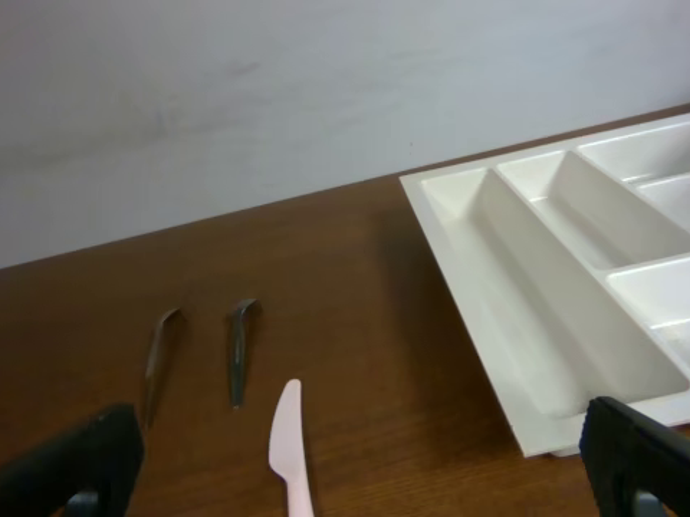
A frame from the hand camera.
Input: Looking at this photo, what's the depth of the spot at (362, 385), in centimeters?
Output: 32 cm.
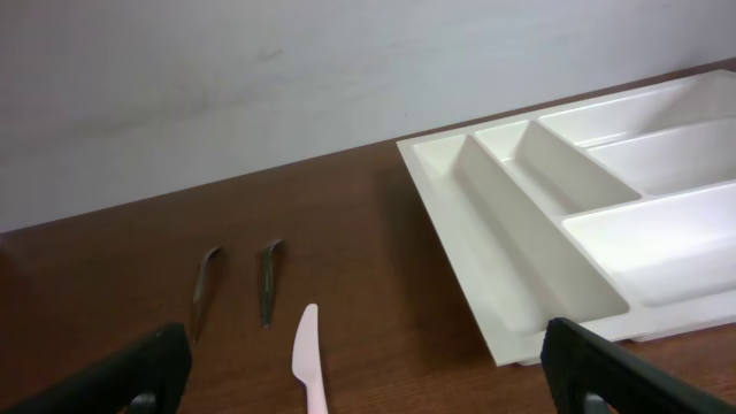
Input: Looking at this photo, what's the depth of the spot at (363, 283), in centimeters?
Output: 35 cm.
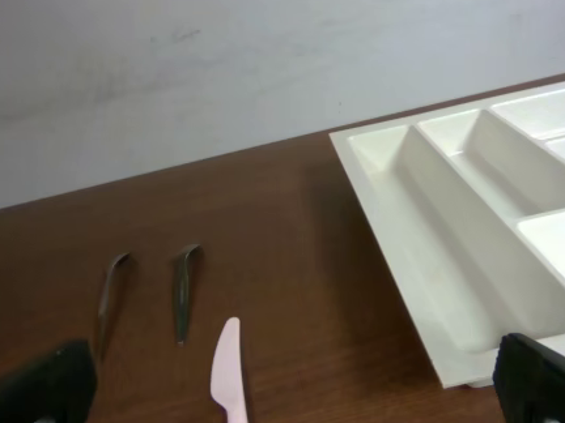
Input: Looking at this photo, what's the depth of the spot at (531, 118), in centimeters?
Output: 47 cm.
